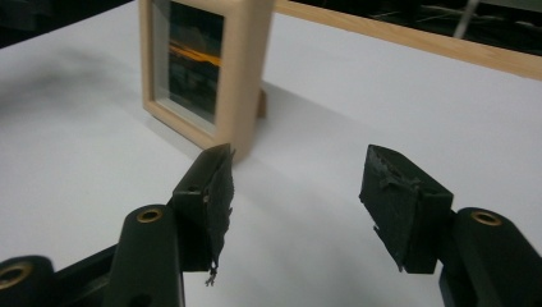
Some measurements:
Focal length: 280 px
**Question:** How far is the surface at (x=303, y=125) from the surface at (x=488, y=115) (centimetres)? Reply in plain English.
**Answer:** About 16.8cm, straight-line.

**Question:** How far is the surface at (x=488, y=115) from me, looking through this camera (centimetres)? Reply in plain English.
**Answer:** It's 25.0cm away.

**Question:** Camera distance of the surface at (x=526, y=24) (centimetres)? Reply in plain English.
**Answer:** It's roughly 156.6cm from the lens.

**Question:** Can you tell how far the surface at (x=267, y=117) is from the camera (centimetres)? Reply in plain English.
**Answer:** I'd estimate 27.0cm.

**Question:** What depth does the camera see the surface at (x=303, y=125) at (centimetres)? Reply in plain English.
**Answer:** It's about 25.7cm away.

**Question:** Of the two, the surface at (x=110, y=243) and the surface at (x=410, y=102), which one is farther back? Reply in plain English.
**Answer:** It would be the surface at (x=410, y=102).

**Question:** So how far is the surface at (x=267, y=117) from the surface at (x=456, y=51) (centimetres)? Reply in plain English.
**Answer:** 28.1cm or so.

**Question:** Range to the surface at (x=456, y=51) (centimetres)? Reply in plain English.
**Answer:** Maybe 36.2cm.

